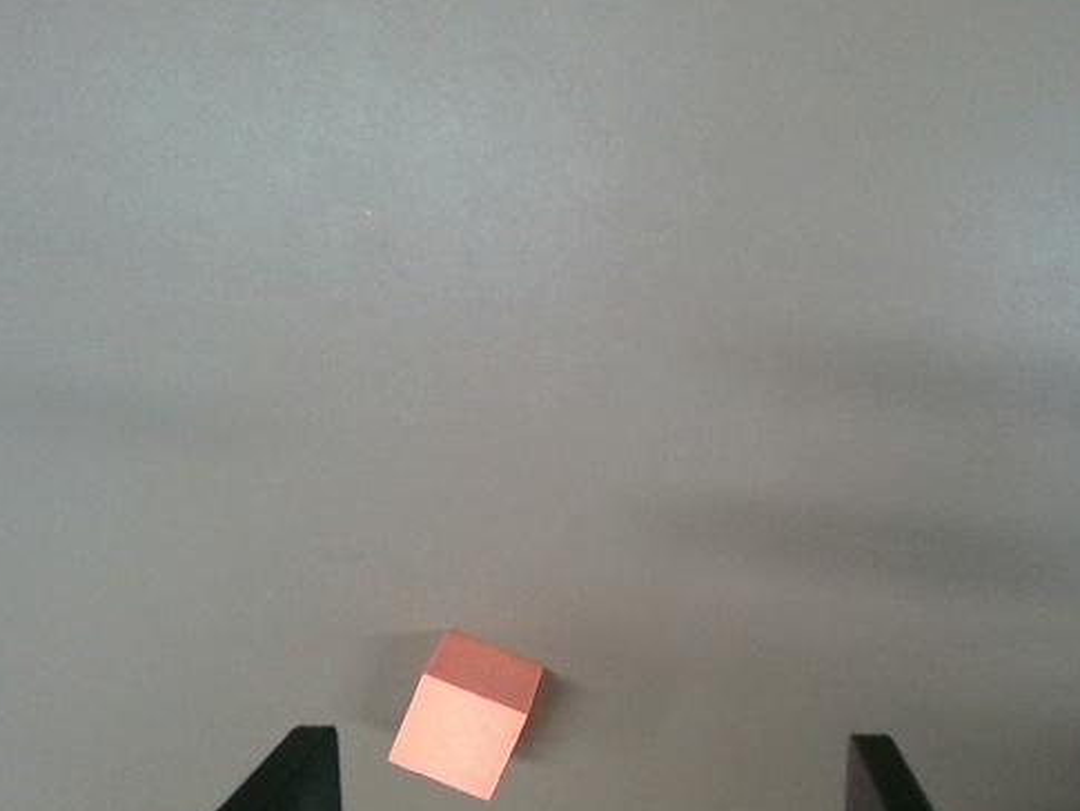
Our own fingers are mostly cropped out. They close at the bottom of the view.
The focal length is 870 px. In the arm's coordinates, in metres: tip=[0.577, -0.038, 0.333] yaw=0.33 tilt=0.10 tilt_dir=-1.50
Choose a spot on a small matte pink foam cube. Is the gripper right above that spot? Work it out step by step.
Small matte pink foam cube: pixel (475, 694)
Where the gripper would land: (645, 450)
Error right in the picture ≈ -0.096 m
Error up in the picture ≈ -0.126 m
Picture right, in the arm's axes = (cos(yaw), sin(yaw)) = (cos(0.33), sin(0.33)) = (0.946, 0.324)
Picture up, in the arm's axes = (-sin(yaw), cos(yaw)) = (-0.324, 0.946)
Move = error right × picture right + error up × picture up = -0.096 × (0.946, 0.324) + (-0.126) × (-0.324, 0.946) = (-0.050, -0.150) m
New position = tip + move = (0.577, -0.038) + (-0.050, -0.150) = (0.527, -0.188) m
Distance to move = √((-0.050)² + (-0.150)²) = 0.158 m
Lined up (within 0.02 m)? 0.158 ≥ 0.02, so no
